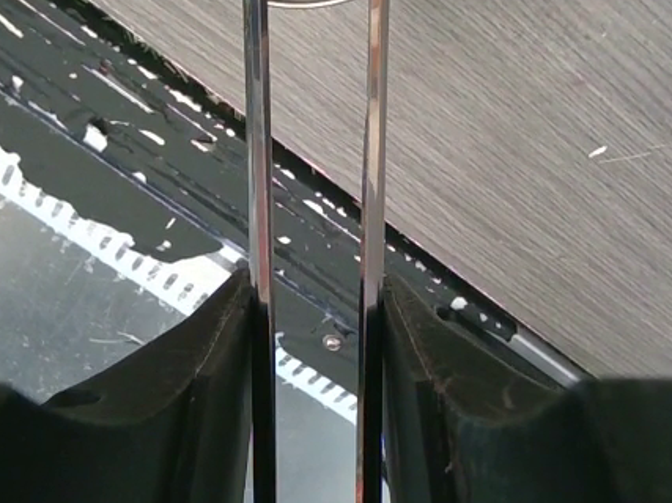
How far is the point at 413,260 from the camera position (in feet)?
1.098

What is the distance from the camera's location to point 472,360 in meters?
0.092

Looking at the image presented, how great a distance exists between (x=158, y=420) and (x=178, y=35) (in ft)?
0.889

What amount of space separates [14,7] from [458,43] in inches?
8.35

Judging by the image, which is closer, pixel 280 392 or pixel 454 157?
pixel 454 157

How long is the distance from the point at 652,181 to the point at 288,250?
0.607 feet

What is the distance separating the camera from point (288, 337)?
0.377 meters

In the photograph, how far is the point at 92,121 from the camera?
31.7cm

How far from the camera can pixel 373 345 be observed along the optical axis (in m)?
0.097

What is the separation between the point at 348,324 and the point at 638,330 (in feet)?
0.516

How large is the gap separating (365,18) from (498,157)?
90 mm

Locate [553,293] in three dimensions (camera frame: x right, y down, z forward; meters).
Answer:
(0.115, 0.022, 0.330)

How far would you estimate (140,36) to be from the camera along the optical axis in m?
0.286

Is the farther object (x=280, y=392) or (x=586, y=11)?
(x=280, y=392)

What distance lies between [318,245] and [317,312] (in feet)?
0.148

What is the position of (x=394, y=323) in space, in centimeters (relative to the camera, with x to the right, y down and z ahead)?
(1.0, 1.2, 10.8)

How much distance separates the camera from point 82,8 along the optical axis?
284mm

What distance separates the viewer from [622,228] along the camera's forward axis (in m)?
0.301

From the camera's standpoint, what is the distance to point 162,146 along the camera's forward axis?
31.9 cm

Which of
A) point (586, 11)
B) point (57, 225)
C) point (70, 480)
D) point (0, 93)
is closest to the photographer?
point (70, 480)

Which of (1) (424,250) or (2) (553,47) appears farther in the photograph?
(1) (424,250)

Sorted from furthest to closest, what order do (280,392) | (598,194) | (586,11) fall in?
(280,392)
(598,194)
(586,11)

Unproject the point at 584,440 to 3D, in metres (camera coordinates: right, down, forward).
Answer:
(0.013, 0.010, 0.034)
